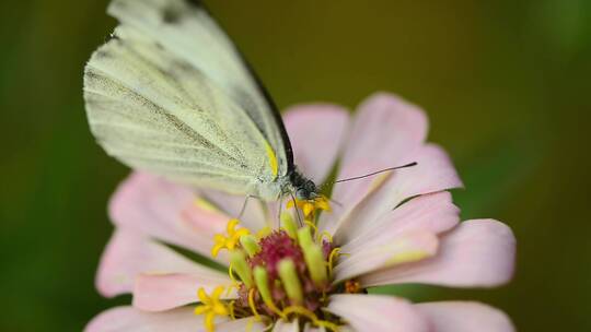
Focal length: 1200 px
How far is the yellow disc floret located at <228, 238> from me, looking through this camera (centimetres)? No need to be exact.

about 16 cm

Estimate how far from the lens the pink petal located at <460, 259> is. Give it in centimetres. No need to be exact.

about 14 cm

